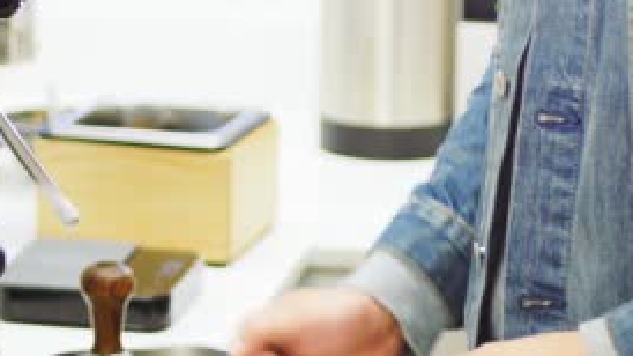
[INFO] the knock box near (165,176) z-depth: 3.09 meters.
